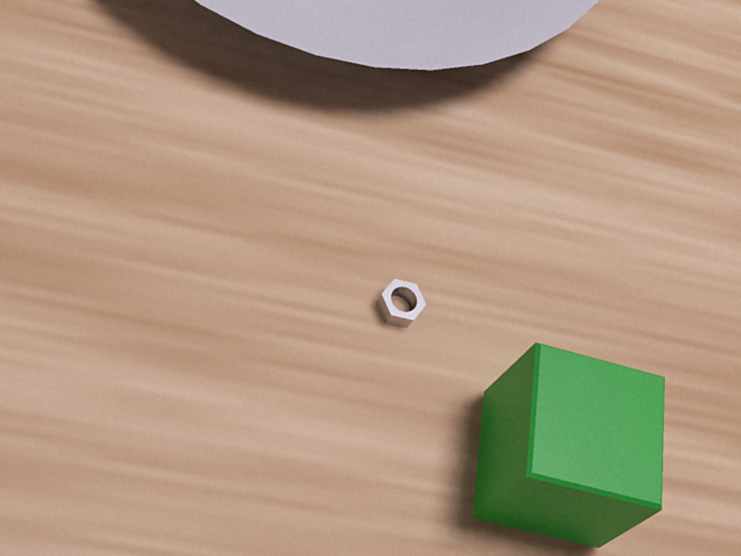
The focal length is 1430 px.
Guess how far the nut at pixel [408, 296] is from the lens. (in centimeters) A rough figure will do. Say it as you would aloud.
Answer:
thirty-four centimetres
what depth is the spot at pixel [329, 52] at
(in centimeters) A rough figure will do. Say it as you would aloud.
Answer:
thirty-four centimetres
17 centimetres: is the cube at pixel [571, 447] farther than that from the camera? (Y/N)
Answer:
Y
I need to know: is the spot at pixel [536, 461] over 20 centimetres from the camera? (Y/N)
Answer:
Y
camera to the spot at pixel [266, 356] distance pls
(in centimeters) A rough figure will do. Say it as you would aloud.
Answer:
thirty-two centimetres
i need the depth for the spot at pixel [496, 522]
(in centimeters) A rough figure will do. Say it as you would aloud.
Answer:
thirty-two centimetres
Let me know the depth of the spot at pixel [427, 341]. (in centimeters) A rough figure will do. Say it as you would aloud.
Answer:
thirty-four centimetres
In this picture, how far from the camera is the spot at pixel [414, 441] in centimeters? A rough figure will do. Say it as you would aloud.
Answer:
thirty-three centimetres
